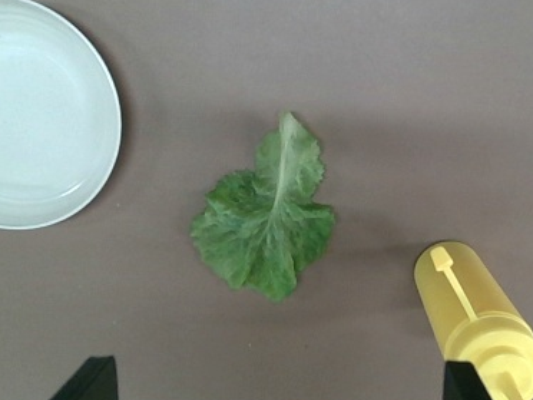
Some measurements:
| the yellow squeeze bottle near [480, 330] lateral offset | 0.115 metres to the right |
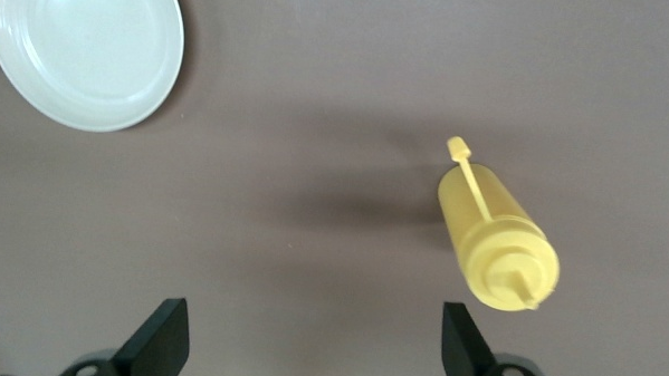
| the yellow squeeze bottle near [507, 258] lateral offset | 0.116 metres to the right |
